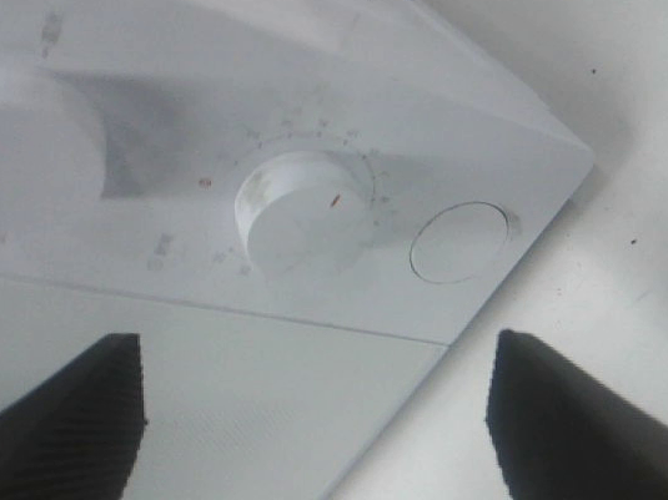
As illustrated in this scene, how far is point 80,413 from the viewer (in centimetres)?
9.1

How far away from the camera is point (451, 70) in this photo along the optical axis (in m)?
0.204

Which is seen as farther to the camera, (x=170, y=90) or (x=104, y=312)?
(x=104, y=312)

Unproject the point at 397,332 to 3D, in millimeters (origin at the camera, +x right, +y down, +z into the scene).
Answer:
(23, 30, 232)

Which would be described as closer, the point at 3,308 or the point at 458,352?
the point at 3,308

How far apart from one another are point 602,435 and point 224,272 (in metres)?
0.128

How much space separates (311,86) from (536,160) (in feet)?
0.263

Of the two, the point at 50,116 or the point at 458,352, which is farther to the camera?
the point at 458,352

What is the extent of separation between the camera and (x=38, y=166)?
13.5cm

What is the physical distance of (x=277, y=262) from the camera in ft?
0.567

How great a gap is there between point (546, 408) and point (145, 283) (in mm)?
125

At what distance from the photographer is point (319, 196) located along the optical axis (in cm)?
16.3

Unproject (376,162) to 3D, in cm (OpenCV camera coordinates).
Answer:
(1.2, -2.5, 18.0)

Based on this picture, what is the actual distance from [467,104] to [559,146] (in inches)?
1.55

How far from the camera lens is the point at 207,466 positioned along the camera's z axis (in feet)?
0.839

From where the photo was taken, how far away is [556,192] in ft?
0.685

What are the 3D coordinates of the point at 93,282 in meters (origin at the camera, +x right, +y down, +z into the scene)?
(-0.070, 0.009, 0.180)

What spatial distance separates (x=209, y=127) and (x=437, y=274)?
9.9 cm

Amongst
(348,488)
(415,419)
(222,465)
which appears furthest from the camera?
(348,488)

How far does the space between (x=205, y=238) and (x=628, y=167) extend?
0.471ft

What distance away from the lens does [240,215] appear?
0.172 metres

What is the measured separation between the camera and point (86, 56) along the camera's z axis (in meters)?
0.139

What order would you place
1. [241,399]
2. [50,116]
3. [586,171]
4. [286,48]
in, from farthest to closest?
[241,399], [586,171], [286,48], [50,116]
